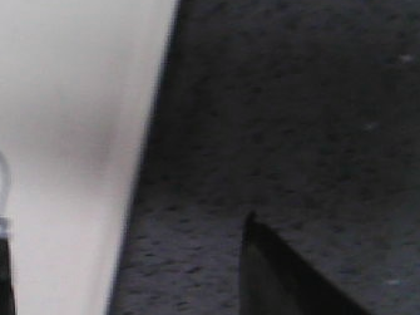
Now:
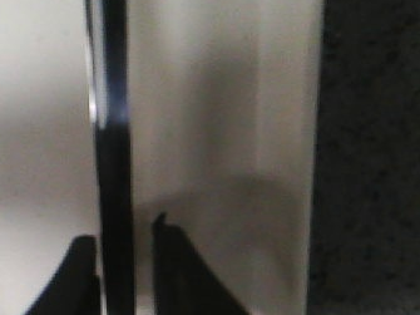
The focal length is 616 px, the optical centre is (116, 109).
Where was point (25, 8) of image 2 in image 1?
out of view
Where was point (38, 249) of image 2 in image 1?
out of view
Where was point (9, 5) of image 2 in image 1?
out of view
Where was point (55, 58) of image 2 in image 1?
out of view
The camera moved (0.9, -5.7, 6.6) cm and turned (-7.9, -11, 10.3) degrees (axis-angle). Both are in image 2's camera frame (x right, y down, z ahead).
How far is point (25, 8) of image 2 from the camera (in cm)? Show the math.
Match in image 1: out of view, so can't triangulate
Estimated depth ~ 11.8 cm
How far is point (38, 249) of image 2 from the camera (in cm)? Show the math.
Match in image 1: out of view, so can't triangulate
Estimated depth ~ 13.3 cm
